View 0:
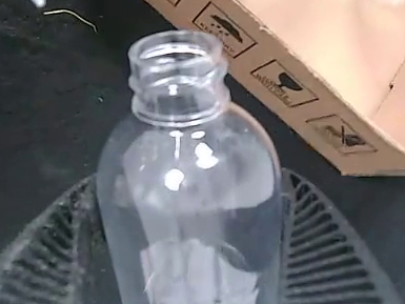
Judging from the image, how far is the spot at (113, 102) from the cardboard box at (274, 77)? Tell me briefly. Around 2.7 in.
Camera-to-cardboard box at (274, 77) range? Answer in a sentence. That's 7.5 in.
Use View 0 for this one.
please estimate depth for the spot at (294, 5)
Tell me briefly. Estimated at 9.0 in.
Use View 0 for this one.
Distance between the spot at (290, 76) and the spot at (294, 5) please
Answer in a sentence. The distance is about 2.6 in.
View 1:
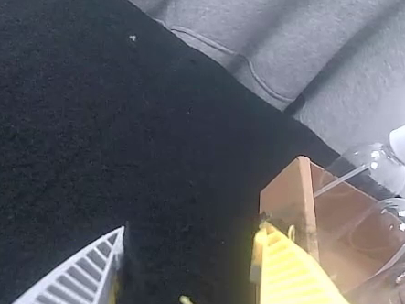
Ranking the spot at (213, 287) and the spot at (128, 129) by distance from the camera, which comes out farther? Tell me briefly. Looks like the spot at (128, 129).
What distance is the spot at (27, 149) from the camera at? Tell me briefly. 9.9 in, roughly.
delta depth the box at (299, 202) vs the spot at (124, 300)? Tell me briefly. Roughly 2.5 in farther from the camera.
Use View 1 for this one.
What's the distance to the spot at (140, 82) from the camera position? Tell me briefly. Roughly 14.5 in from the viewpoint.
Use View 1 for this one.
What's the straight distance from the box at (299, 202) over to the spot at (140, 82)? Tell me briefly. Straight line: 7.0 in.
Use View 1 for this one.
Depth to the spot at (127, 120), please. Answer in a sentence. It's roughly 12.8 in from the lens.
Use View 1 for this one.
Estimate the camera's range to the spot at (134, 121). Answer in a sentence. It's about 12.9 in away.
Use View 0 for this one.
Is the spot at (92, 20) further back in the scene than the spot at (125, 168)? yes
